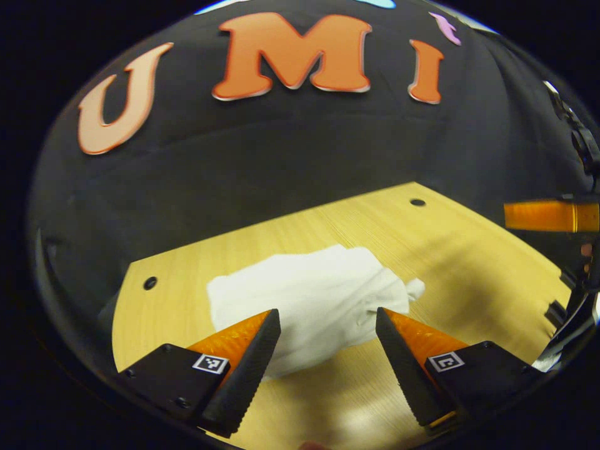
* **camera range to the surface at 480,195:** 44.5 cm
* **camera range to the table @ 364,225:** 41.1 cm
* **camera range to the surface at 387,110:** 33.8 cm
